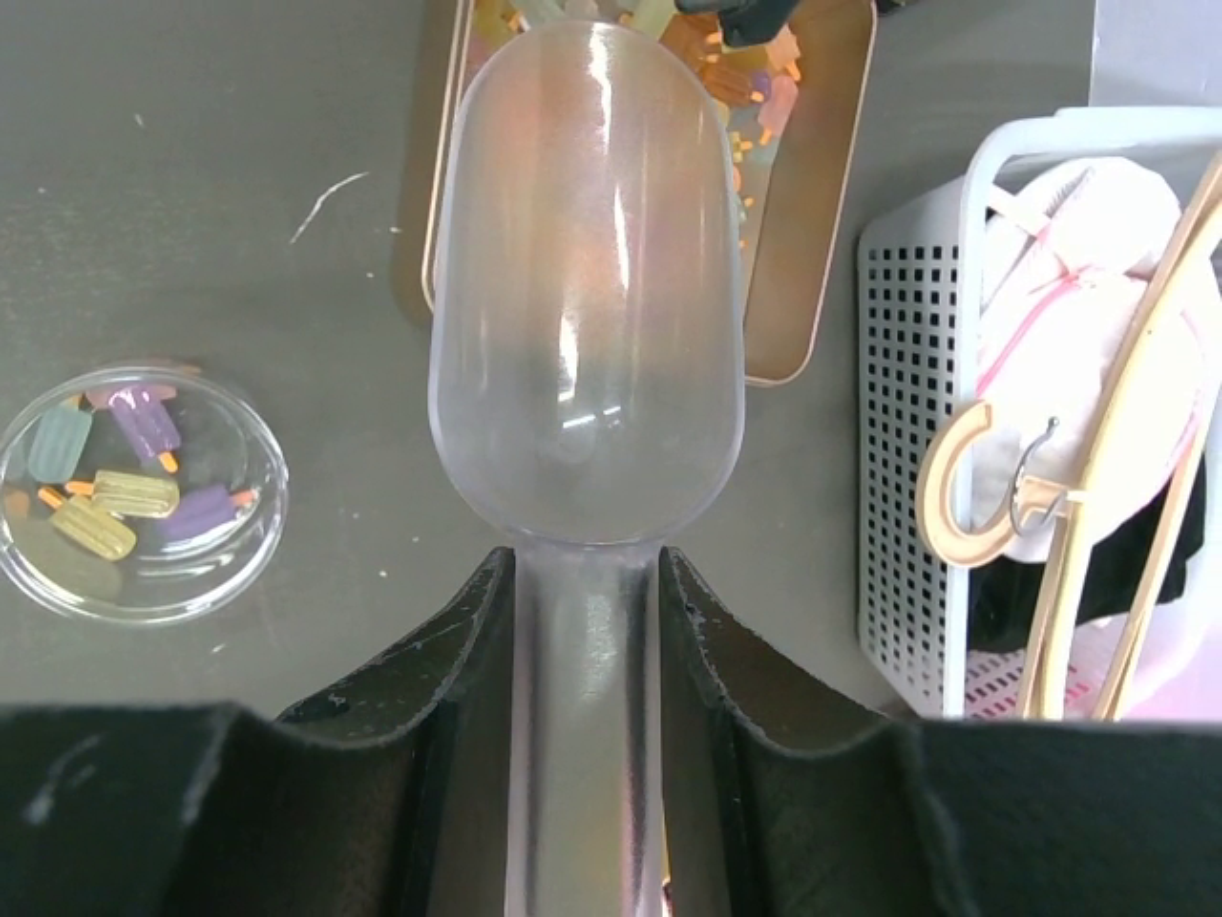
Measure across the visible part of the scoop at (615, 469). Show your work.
True size ≈ 5.4 cm
Endpoints: (447, 469), (730, 469)
Size in pixels = 730 − 447 = 283 px
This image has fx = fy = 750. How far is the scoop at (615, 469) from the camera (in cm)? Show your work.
Distance = focal length × true size / size in pixels = 750 × 5.4 / 283 = 14.3 cm
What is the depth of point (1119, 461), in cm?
39.7
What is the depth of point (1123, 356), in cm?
37.5
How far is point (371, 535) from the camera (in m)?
0.329
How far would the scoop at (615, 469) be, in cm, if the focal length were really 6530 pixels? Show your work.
Distance = focal length × true size / size in pixels = 6530 × 5.4 / 283 = 124.6 cm
